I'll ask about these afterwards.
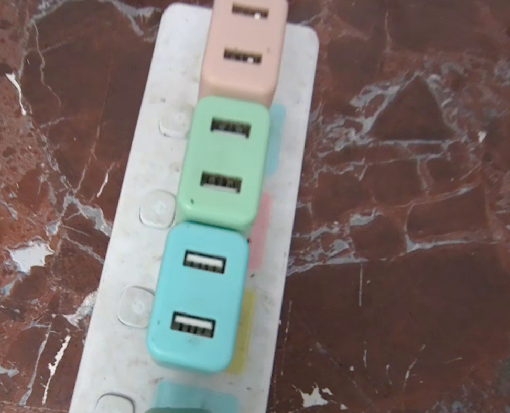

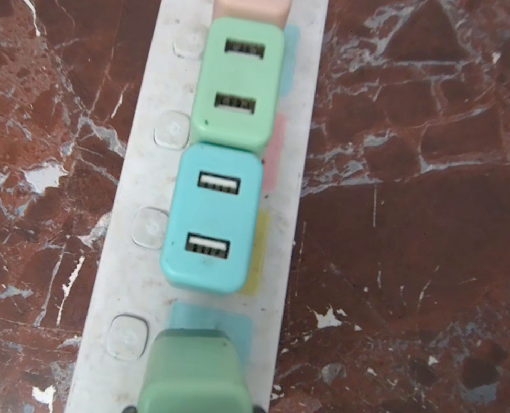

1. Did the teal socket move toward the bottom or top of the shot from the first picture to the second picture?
Top
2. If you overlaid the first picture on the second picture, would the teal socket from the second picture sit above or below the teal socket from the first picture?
Above
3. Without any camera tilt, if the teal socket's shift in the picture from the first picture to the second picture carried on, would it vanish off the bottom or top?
Top
